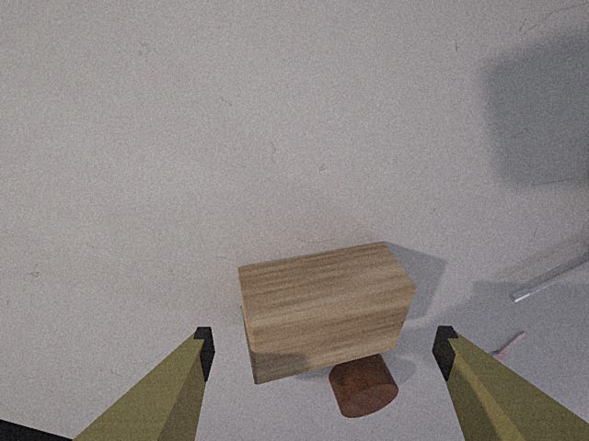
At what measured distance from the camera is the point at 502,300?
0.223 meters

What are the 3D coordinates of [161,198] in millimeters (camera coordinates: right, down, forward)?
(-45, -7, 112)

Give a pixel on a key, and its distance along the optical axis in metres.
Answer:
(508, 344), 0.264 metres

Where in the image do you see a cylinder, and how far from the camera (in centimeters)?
[363,386], 19.5 centimeters

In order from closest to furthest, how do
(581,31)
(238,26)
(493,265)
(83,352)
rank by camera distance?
(238,26) < (581,31) < (83,352) < (493,265)

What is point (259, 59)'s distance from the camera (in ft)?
0.310

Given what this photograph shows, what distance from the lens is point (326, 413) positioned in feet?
0.832

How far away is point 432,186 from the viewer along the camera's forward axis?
14.2 centimetres

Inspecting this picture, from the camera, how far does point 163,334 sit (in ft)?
0.498

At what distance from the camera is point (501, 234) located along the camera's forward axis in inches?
6.98

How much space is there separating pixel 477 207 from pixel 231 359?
14.7 cm

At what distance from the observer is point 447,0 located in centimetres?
9.9

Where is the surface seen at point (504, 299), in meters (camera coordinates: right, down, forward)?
(0.140, 0.053, 0.222)

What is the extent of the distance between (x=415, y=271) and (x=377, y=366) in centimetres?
7.1

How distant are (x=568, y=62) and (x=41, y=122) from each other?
0.176 m

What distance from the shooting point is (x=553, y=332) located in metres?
0.282

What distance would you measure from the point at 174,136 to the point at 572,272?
23.3 cm

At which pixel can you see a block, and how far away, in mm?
(322, 309), 122 mm

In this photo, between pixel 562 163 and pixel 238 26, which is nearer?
pixel 238 26

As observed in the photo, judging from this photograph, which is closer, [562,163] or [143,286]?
[143,286]
